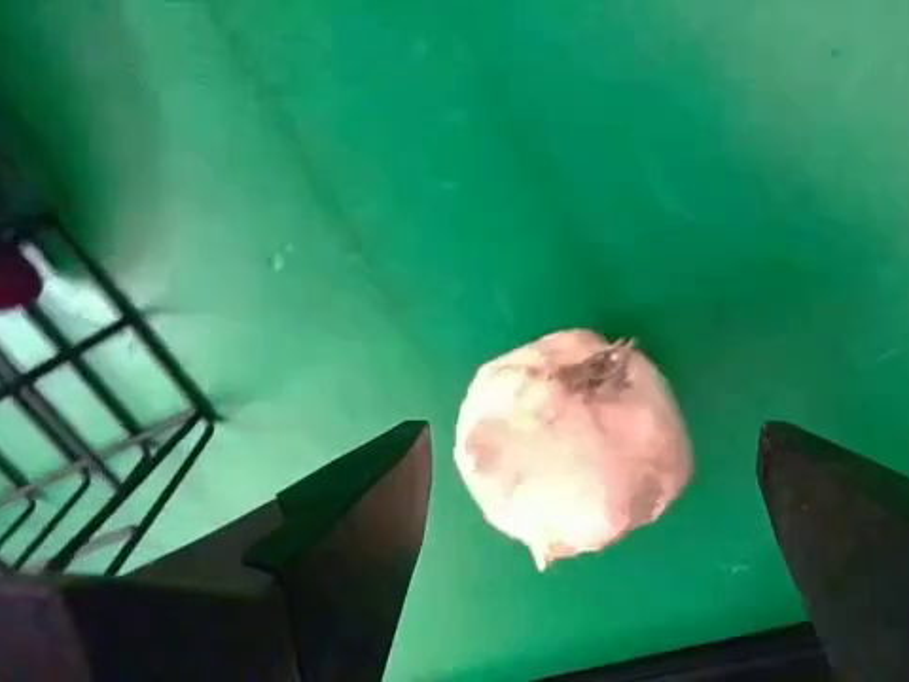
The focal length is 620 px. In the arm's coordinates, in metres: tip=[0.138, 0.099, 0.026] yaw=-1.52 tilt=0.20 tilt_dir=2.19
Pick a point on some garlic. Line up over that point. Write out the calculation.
Garlic: pixel (570, 432)
Where the gripper would land: (604, 454)
Error right in the picture: about -0.006 m
Error up in the picture: about 0.008 m
Picture right, in the arm's axes = (cos(yaw), sin(yaw)) = (cos(-1.52), sin(-1.52)) = (0.051, -0.999)
Picture up, in the arm's axes = (-sin(yaw), cos(yaw)) = (0.999, 0.051)
Move = error right * picture right + error up * picture up = -0.006 * (0.051, -0.999) + 0.008 * (0.999, 0.051) = (0.008, 0.006) m
New position = tip + move = (0.138, 0.099) + (0.008, 0.006) = (0.146, 0.105) m
Distance to move = sqrt(0.008^2 + 0.006^2) = 0.010 m
Lined up to begin with (within 0.02 m)? 0.010 < 0.02, so yes
